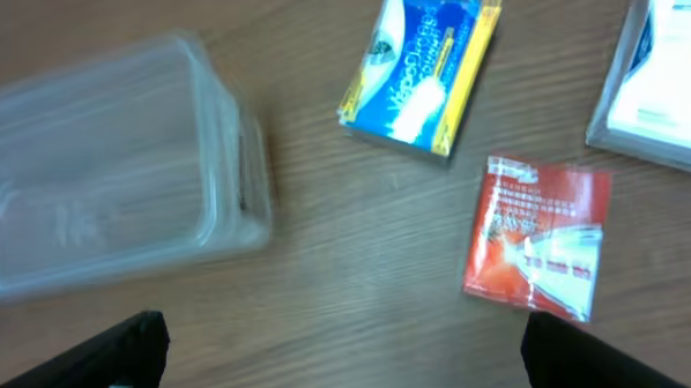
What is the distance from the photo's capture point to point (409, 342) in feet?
0.838

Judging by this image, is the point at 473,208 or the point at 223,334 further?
the point at 223,334

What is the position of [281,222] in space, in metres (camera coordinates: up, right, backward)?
(-0.022, -0.051, -0.295)

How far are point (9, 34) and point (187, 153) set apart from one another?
0.296m

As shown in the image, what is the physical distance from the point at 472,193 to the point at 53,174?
0.387 metres

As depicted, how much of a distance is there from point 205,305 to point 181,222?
0.073 m

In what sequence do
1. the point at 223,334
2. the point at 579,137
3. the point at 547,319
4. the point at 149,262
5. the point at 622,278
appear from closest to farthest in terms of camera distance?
the point at 547,319, the point at 622,278, the point at 579,137, the point at 223,334, the point at 149,262

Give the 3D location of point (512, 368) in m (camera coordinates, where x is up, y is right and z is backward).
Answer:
(-0.111, 0.106, -0.238)

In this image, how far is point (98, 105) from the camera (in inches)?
10.82

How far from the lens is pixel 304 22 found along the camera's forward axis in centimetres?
32.8

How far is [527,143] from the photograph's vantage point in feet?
0.865

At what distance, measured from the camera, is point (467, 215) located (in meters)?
0.263

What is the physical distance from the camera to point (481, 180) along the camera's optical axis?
10.47 inches

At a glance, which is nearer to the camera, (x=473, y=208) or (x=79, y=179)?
(x=473, y=208)

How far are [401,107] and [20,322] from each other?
386mm

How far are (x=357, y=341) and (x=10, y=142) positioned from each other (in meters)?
0.322

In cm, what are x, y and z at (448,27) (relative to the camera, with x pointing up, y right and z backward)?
(11.8, 7.3, -26.5)

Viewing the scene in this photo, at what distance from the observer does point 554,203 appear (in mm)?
224

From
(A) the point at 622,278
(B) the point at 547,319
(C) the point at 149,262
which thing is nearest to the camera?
(B) the point at 547,319

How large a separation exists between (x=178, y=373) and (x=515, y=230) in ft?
0.884

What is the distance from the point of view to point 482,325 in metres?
0.247

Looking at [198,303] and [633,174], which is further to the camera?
[198,303]

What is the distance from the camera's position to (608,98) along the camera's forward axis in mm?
241
